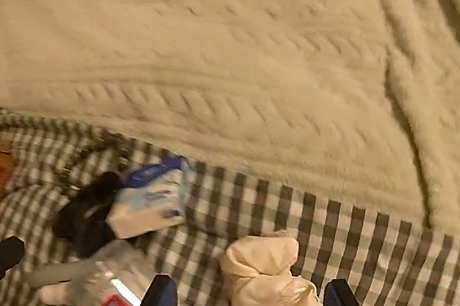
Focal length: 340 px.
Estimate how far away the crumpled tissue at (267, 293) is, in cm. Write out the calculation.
Real span ≈ 5.9 cm
Edges: (230, 305), (310, 281)
Apparent span = √((310 - 230)² + (305 - 281)²) = 84 px
Depth = focal length × real span / apparent span = 340 × 5.9 / 84 = 23.9 cm
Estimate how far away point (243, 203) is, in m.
0.25
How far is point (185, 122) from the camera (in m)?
0.27
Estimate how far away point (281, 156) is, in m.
0.25
